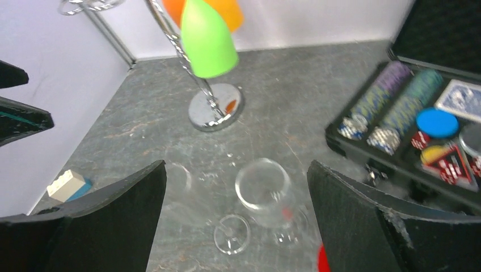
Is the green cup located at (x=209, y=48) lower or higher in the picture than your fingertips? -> Higher
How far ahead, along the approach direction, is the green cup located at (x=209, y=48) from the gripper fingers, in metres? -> Approximately 0.256 m
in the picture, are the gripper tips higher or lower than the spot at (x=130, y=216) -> Higher
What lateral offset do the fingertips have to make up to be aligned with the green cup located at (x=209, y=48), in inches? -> Left 1.7 in
